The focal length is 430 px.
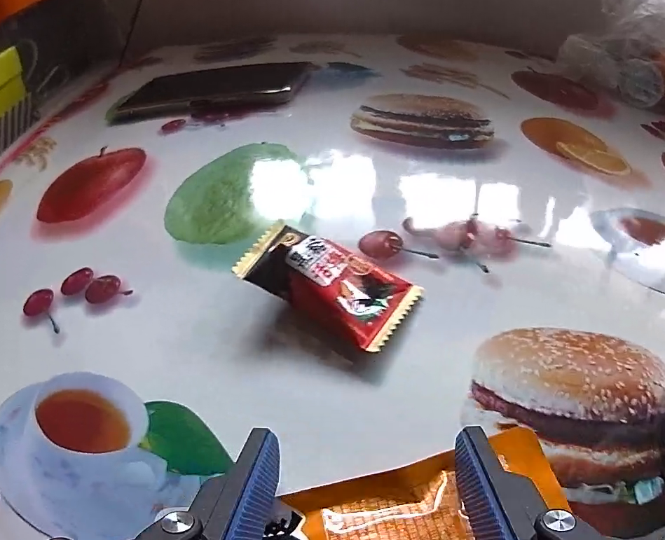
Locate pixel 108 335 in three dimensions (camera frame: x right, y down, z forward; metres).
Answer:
(-0.095, 0.025, 0.164)

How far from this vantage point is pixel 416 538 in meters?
0.098

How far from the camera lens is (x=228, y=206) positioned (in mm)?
215

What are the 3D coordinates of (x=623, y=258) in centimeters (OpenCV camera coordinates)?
(13.9, -1.0, 17.5)

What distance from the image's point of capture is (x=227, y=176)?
236 millimetres

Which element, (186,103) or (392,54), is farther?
(392,54)

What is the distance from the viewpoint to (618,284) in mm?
163

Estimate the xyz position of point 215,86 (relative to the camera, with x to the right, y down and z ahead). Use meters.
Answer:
(-0.096, -0.151, 0.321)

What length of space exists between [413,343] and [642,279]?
11.9 cm

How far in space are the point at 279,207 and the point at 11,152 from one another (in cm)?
33.3

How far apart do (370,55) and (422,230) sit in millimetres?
258

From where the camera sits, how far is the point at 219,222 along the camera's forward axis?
0.207 meters

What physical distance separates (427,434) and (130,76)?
470 millimetres

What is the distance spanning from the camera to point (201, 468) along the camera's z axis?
0.404ft

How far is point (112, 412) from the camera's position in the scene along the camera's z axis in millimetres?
139

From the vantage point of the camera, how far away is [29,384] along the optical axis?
0.149m

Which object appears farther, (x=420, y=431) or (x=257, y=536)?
(x=420, y=431)

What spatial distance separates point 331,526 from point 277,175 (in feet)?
0.588

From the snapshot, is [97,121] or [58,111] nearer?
[97,121]

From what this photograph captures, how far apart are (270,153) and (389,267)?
116mm

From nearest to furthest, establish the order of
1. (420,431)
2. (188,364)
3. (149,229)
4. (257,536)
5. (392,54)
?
(257,536)
(420,431)
(188,364)
(149,229)
(392,54)

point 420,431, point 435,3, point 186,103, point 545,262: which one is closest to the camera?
point 420,431

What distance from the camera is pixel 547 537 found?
0.062 meters
